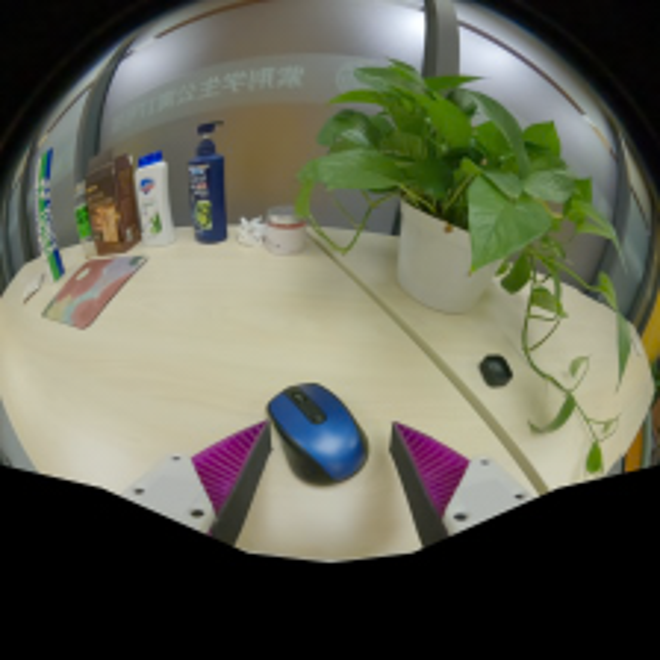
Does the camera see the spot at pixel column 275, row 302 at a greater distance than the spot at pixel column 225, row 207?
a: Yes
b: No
b
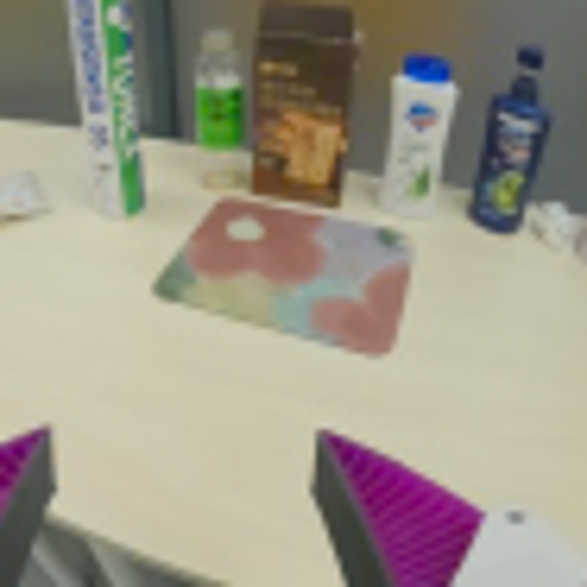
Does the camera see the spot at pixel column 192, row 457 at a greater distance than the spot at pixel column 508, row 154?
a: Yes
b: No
b
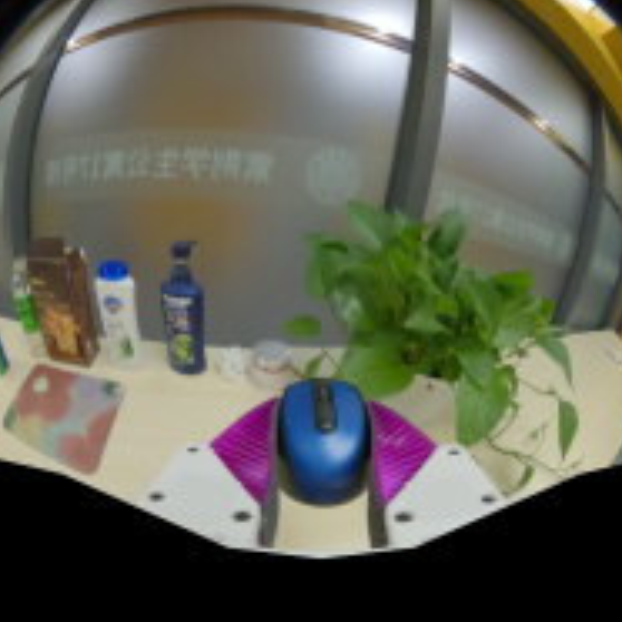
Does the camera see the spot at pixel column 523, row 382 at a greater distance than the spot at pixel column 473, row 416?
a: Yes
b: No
a
